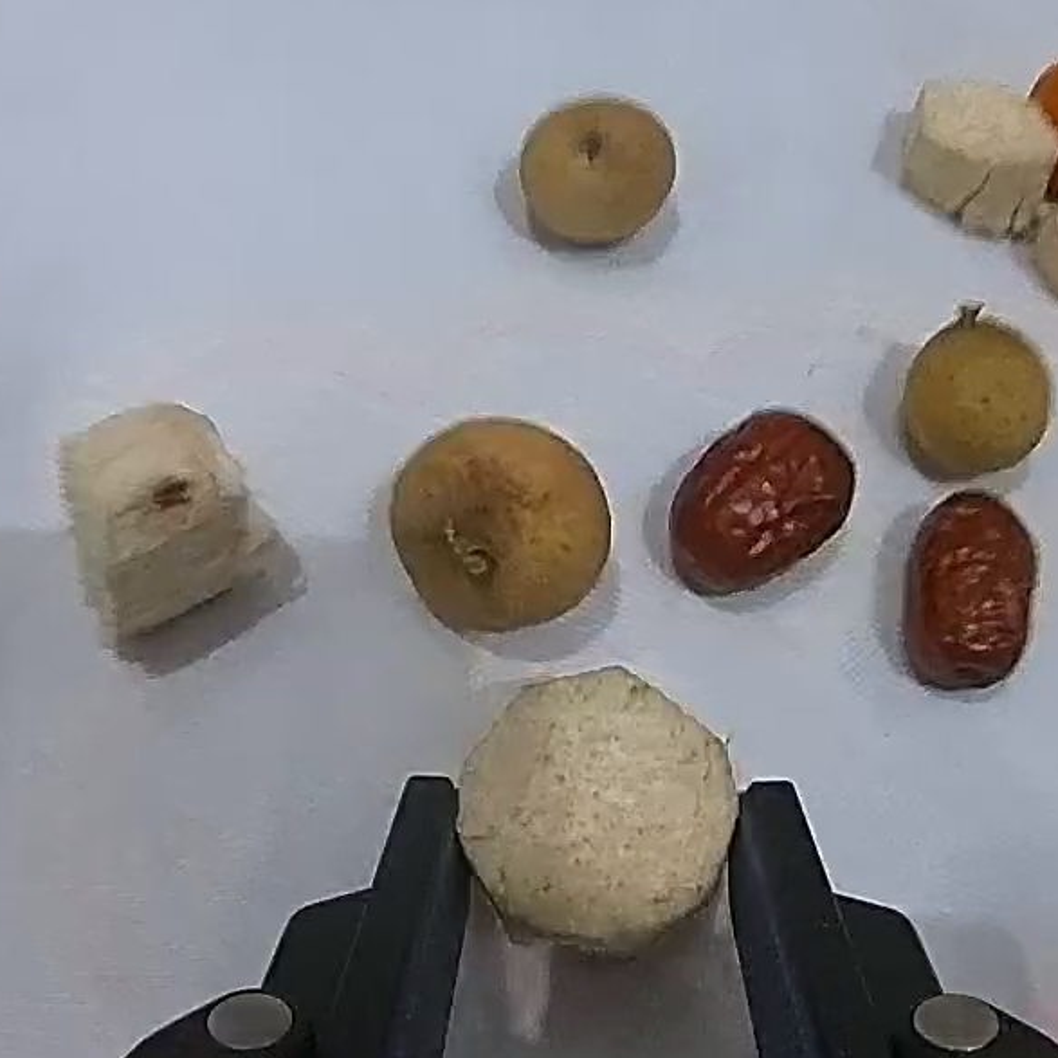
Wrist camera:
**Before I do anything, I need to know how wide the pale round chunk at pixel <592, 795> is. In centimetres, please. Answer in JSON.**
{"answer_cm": 3}

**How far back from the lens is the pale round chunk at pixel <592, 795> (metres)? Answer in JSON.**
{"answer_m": 0.11}

